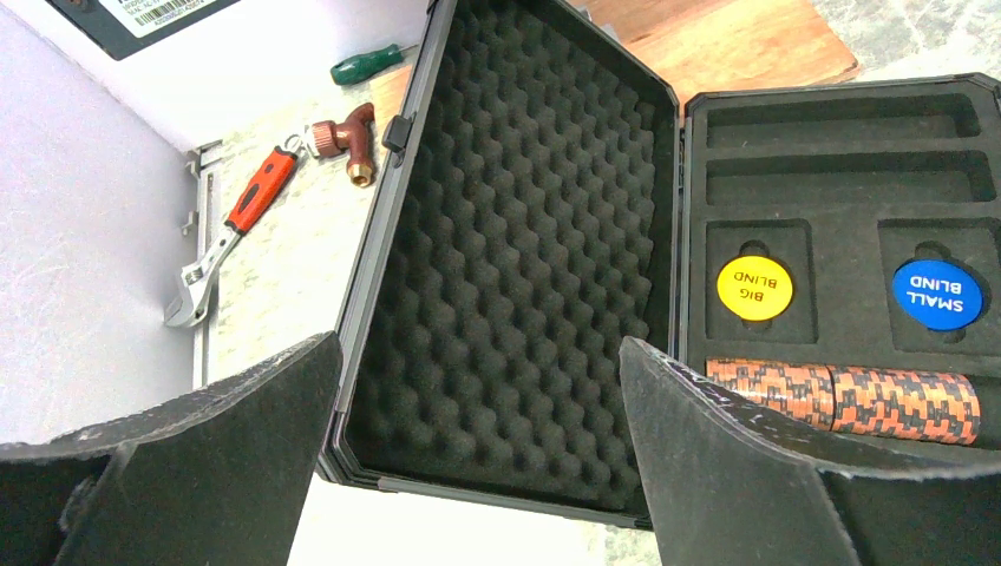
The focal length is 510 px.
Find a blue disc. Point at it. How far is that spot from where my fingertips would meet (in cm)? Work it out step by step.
Where the fingertips would meet: at (478, 346), depth ~ 14.9 cm
Blue disc: at (936, 291), depth ~ 32.1 cm
Forward = object depth - fingertip depth = 32.1 - 14.9 = 17.2 cm
Right of the fingertips ~ 28.5 cm
Down from the fingertips ~ -1.4 cm
Total distance = sqrt(forward**2 + right**2 + down**2) = sqrt(17.2**2 + 28.5**2 + (-1.4)**2) = 33.3 cm
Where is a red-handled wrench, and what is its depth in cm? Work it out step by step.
Location: (185, 311)
Edge pixels: (173, 326), (284, 142)
Apparent span = sqrt((284 - 173)**2 + (326 - 142)**2) = 215 px
Actual span ~ 23.5 cm
Depth = focal length * actual span / apparent span = 510 * 23.5 / 215 = 55.7 cm
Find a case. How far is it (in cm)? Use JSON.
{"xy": [568, 209], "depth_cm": 33.3}
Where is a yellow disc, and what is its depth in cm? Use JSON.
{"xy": [752, 282], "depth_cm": 35.6}
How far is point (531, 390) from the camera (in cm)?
27.7
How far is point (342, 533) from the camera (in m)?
0.404
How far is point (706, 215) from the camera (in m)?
0.368
